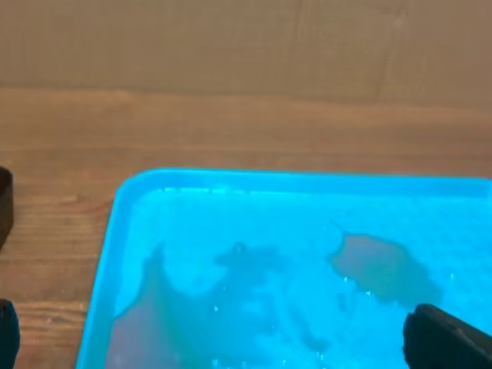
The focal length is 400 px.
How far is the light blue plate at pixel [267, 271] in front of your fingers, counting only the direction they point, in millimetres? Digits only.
176

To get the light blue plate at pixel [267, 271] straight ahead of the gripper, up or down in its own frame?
down

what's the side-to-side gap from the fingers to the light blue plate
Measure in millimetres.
43 right

